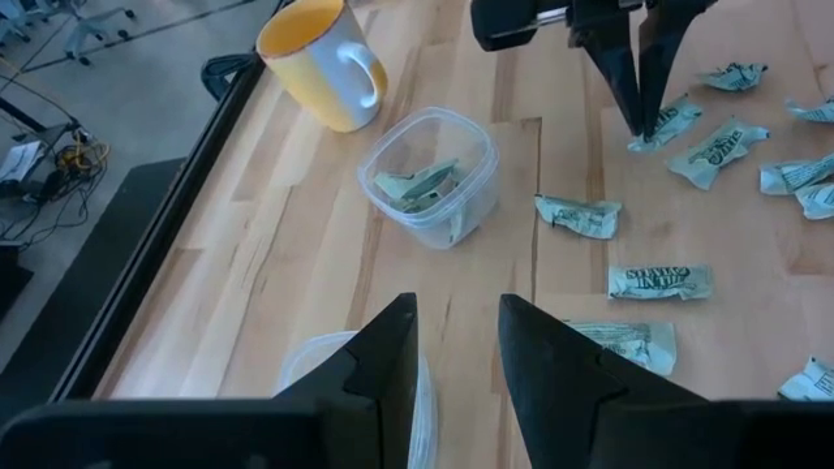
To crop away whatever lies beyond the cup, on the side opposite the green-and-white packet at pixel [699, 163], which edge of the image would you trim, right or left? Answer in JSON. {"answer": "left"}
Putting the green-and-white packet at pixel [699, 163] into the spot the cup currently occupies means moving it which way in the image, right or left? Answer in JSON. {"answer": "left"}
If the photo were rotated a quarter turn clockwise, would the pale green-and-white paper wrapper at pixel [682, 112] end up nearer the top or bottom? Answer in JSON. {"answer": "bottom"}
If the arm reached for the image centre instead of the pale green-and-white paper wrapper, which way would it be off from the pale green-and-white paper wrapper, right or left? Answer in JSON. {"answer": "left"}
